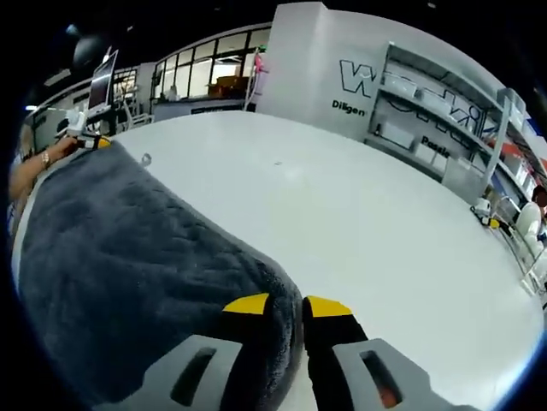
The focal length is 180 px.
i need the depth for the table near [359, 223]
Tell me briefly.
About 22.1 cm.
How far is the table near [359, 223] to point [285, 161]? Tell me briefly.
My estimate is 19.4 cm.
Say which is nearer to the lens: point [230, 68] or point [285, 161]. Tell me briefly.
point [285, 161]
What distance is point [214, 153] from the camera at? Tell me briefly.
Looks like 32.8 cm.
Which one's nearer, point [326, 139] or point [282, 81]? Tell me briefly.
Point [326, 139], by the look of it.
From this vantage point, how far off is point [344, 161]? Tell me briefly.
Point [344, 161] sits about 42.6 cm away.
